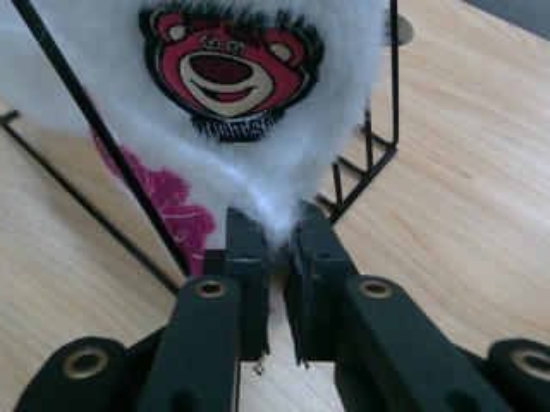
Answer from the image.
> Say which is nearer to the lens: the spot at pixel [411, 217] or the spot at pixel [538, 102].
The spot at pixel [411, 217], by the look of it.
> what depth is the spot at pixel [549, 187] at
Approximately 25.1 cm.
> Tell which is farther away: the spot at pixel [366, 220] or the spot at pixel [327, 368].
Looks like the spot at pixel [366, 220].
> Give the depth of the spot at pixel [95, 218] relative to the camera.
19.2 cm or so.
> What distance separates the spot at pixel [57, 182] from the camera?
It's 20.0 cm away.
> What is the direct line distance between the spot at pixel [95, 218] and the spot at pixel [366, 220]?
15.0 cm
